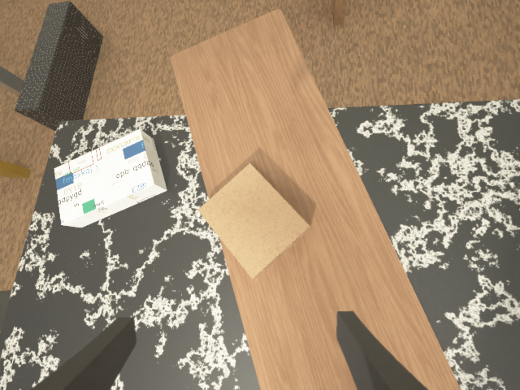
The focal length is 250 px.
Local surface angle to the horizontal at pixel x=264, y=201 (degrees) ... 0
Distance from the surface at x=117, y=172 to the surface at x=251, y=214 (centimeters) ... 24
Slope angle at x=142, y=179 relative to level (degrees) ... 0
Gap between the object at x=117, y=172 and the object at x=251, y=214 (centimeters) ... 9
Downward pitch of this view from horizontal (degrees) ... 72
